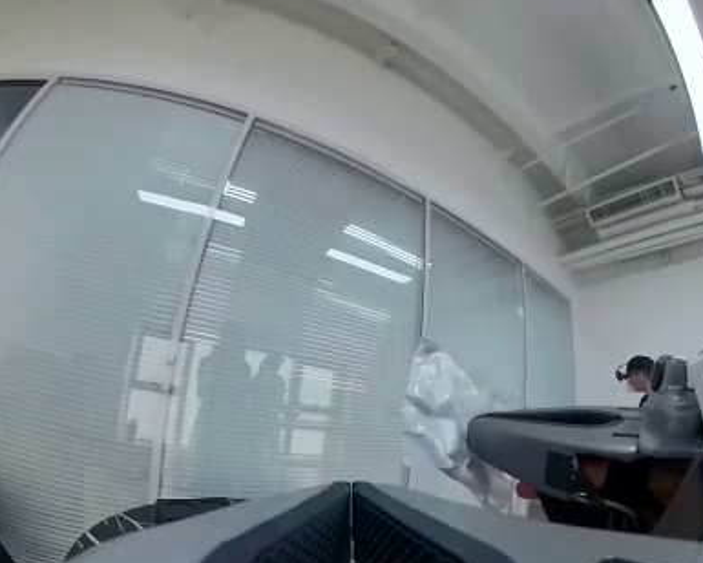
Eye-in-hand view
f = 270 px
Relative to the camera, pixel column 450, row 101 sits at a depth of 7.5ft.
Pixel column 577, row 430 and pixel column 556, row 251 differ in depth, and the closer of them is pixel column 577, row 430.
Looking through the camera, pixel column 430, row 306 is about 4.7ft away.
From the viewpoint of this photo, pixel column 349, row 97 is 5.6ft away.
